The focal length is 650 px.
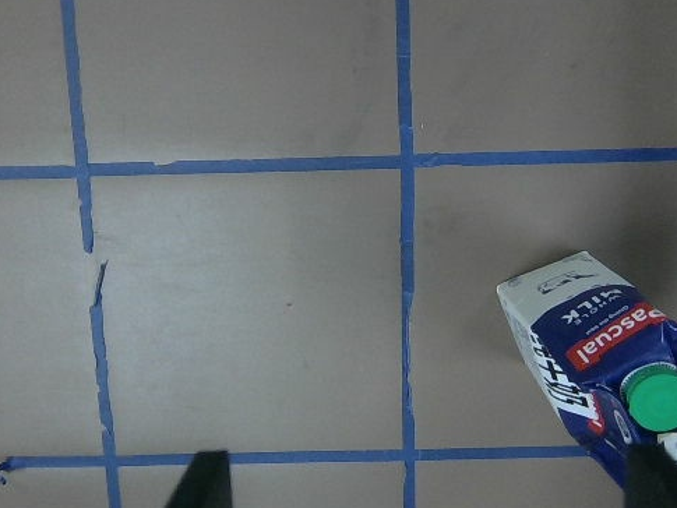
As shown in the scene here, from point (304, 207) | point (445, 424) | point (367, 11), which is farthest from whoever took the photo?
point (445, 424)

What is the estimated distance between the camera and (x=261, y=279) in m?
0.51

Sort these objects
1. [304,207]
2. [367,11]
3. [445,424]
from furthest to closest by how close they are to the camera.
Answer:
1. [445,424]
2. [304,207]
3. [367,11]

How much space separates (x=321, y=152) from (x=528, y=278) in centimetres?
18.0

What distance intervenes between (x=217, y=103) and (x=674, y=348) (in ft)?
1.12

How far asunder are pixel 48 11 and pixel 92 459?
353mm

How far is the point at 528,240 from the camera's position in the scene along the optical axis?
1.592ft

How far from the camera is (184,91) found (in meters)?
0.48

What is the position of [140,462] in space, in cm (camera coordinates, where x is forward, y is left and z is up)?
(54.9, 16.2, -17.0)

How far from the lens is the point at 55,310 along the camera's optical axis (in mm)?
524

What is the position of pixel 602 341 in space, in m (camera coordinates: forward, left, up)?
(0.334, -0.139, -0.046)

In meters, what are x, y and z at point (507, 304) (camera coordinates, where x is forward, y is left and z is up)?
(0.466, -0.123, -0.037)

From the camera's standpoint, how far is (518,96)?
0.46m

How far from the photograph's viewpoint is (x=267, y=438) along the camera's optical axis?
537 millimetres

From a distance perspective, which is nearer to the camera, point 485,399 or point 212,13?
point 212,13

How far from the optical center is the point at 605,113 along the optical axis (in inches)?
18.08

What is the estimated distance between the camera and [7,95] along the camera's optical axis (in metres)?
0.49

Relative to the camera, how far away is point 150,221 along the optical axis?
19.75 inches

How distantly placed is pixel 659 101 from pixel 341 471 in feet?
1.25

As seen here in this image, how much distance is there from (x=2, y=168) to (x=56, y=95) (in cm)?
7.1

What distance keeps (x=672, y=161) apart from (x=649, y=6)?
11.4cm

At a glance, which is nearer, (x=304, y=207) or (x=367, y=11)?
(x=367, y=11)

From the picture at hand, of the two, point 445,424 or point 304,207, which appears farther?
point 445,424
